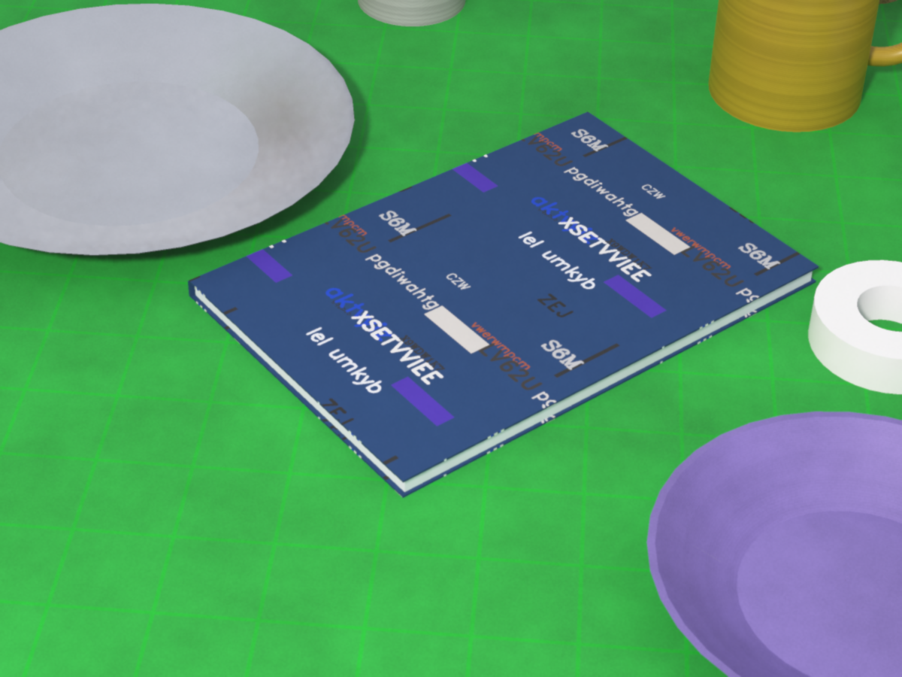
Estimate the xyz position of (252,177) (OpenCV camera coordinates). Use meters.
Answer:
(-0.094, -0.077, 0.886)

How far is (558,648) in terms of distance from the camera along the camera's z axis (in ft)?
2.198

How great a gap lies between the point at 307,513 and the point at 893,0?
1.668 ft

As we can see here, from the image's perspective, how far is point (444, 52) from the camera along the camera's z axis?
988 mm

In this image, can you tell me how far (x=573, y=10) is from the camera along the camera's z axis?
1025 mm

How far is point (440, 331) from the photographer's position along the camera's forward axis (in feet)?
2.602

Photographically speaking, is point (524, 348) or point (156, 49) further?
point (156, 49)

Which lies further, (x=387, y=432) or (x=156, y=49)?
(x=156, y=49)

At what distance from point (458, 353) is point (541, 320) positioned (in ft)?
0.140

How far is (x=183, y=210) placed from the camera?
86.6 centimetres

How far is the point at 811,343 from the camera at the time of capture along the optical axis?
0.803 metres

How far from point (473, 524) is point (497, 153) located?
0.795ft

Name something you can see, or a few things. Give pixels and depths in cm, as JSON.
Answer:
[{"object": "plate", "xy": [158, 127], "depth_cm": 92.0}]

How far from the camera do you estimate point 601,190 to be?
2.874 feet

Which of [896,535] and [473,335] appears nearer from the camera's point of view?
[896,535]

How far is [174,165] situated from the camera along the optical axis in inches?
35.21

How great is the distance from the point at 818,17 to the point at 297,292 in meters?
0.290

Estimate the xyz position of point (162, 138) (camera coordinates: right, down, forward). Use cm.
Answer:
(-14.1, -9.8, 91.3)
